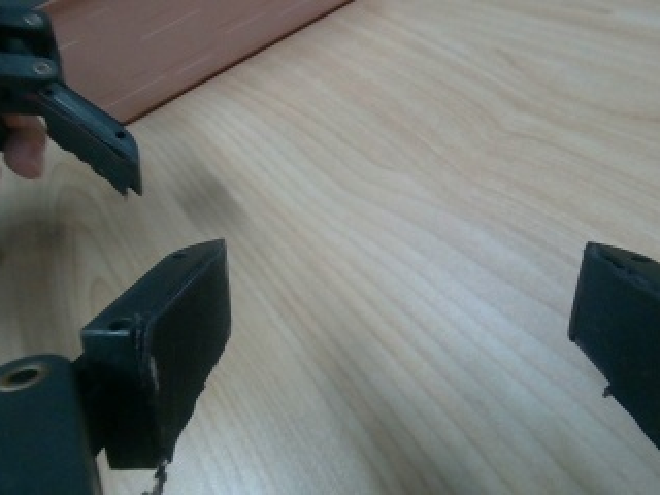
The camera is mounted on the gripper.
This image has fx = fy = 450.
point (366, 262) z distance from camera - 16.6 cm
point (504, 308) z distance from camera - 13.9 cm
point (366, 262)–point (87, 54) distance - 20.1 cm
